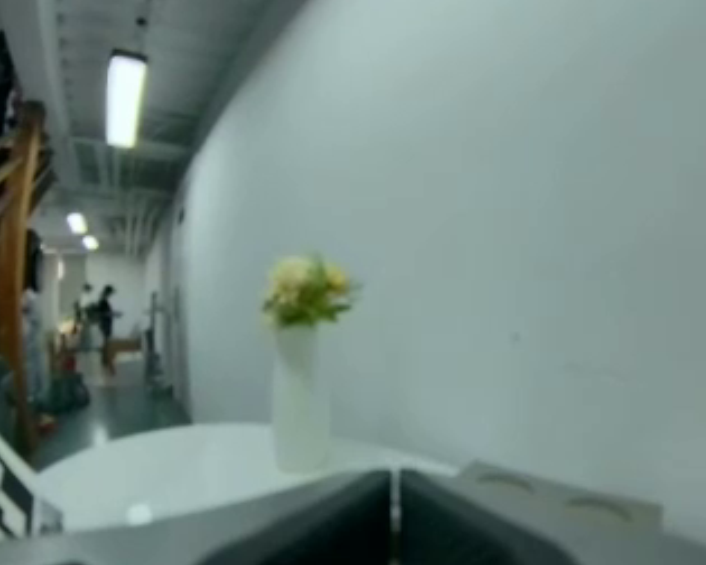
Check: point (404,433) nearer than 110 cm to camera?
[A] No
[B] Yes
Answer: B
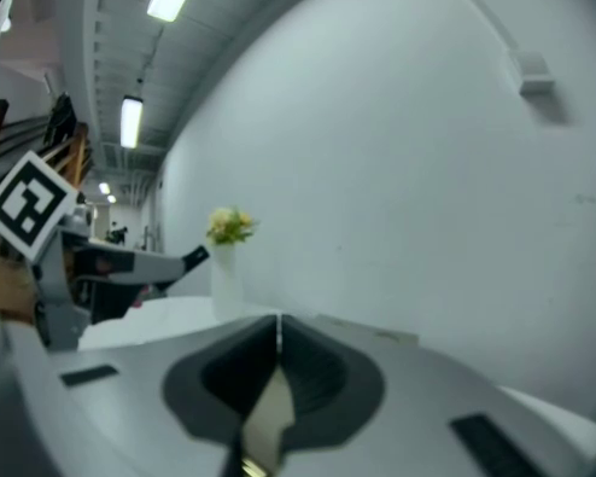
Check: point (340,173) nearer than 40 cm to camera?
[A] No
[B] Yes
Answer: A
